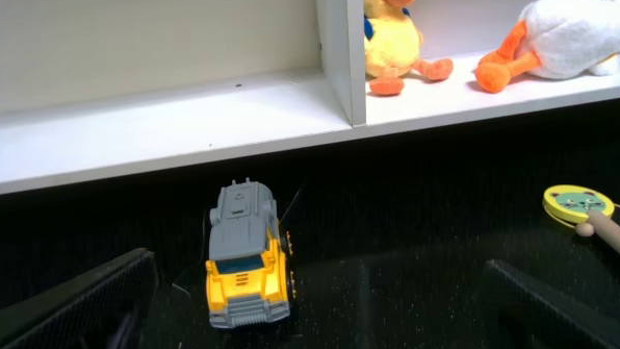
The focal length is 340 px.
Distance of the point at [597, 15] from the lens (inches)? 11.8 inches
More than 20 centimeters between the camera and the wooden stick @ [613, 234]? Yes
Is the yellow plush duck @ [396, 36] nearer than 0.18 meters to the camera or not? No
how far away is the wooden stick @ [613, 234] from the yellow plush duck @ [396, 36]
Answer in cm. 25.0 centimeters
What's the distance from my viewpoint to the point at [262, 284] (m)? 0.223 meters
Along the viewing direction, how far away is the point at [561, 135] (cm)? 42.1 centimeters
